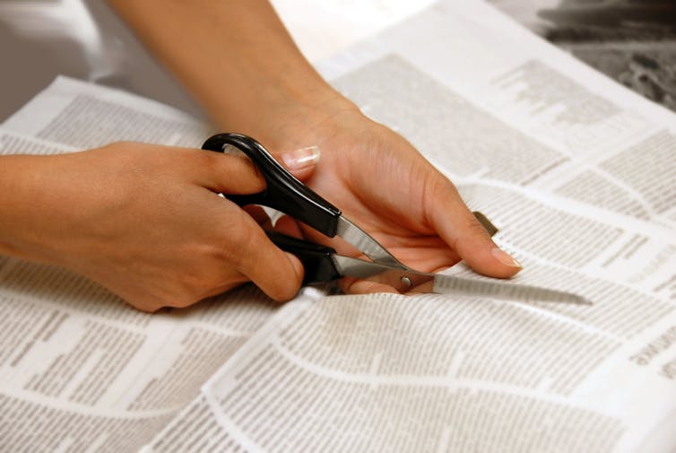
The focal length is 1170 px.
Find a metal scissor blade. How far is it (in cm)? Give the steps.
Position in the image: (449, 283)
Edge pixels: (336, 267), (589, 303)
Apparent size = √((589 − 336)² + (303 − 267)²) = 256 px
Real size ≈ 11.9 cm
Depth = focal length × real size ÷ apparent size = 1170 × 11.9 ÷ 256 = 54.4 cm
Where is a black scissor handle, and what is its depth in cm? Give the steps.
Position in the image: (279, 186)
Edge pixels: (214, 135), (334, 230)
Apparent size = √((334 − 214)² + (230 − 135)²) = 153 px
Real size ≈ 7.2 cm
Depth = focal length × real size ÷ apparent size = 1170 × 7.2 ÷ 153 = 55.1 cm
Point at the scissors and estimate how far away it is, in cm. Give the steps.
Position in the image: (355, 236)
Edge pixels: (202, 147), (589, 303)
Apparent size = √((589 − 202)² + (303 − 147)²) = 417 px
Real size ≈ 19.8 cm
Depth = focal length × real size ÷ apparent size = 1170 × 19.8 ÷ 417 = 55.6 cm
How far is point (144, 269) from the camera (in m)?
0.567
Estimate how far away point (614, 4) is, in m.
0.777
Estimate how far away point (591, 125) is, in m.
0.672
